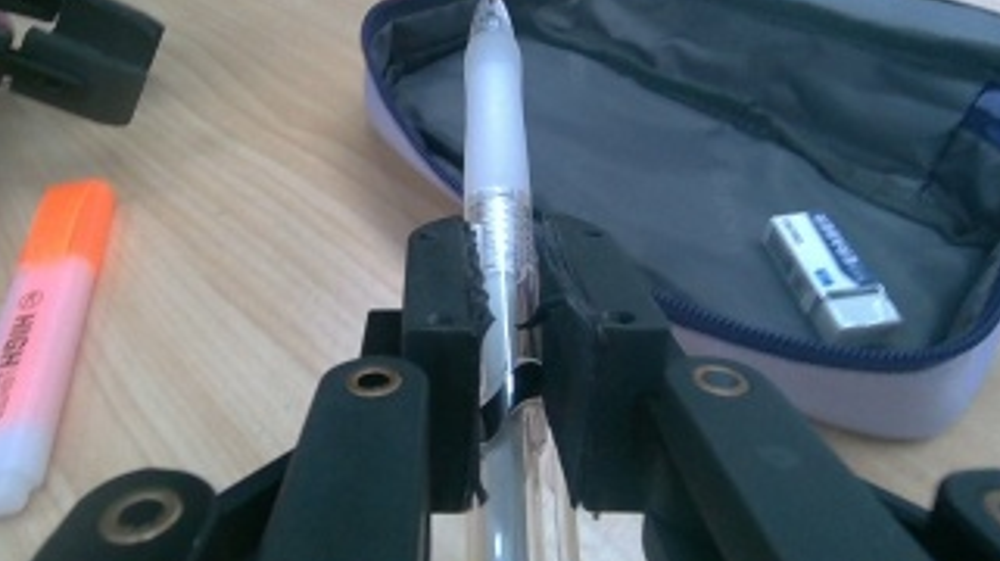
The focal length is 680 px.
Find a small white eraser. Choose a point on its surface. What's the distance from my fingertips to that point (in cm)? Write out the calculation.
Where the fingertips would meet: pixel (500, 272), depth ≈ 11.2 cm
Small white eraser: pixel (833, 272), depth ≈ 18.9 cm
Ahead = object depth − fingertip depth = 18.9 − 11.2 = 7.7 cm
Right of the fingertips ≈ 9.9 cm
Down from the fingertips ≈ 0.5 cm
Straight-line distance = √(ahead² + right² + down²) = √(7.7² + 9.9² + 0.5²) = 12.6 cm
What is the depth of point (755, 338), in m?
0.153
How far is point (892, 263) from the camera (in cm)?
20.2
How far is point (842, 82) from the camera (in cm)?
23.4
